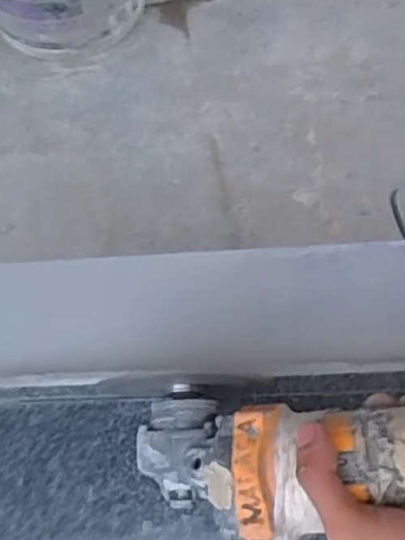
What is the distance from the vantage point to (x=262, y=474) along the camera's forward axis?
0.33m

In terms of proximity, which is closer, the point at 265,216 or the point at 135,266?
the point at 135,266

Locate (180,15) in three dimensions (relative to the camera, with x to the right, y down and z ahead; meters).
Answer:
(-0.038, -0.451, 1.028)

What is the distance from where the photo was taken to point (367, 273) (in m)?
0.48

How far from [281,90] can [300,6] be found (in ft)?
0.64

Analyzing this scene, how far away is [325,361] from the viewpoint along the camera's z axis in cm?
44.5

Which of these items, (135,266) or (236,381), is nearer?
(236,381)

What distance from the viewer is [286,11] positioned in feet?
3.36

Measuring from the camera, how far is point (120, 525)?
1.341ft

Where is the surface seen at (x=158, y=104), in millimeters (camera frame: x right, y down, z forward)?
(-70, -264, 945)

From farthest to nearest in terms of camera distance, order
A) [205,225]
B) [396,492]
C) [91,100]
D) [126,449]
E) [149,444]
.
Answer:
[91,100] → [205,225] → [126,449] → [149,444] → [396,492]

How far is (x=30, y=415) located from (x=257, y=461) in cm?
17.9

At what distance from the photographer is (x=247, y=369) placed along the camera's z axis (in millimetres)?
445

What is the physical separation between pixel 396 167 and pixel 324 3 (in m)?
0.36

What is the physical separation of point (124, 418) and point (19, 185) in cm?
57.9

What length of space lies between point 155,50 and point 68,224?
0.33m

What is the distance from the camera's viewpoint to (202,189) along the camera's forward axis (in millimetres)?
896

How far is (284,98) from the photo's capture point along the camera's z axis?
0.95 metres

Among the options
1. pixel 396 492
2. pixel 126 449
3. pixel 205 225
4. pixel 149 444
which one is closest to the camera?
pixel 396 492

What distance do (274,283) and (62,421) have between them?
18.3 centimetres

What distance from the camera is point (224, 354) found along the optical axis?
45.2 cm

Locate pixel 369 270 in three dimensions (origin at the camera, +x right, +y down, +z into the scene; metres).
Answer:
(0.131, -0.001, 0.479)
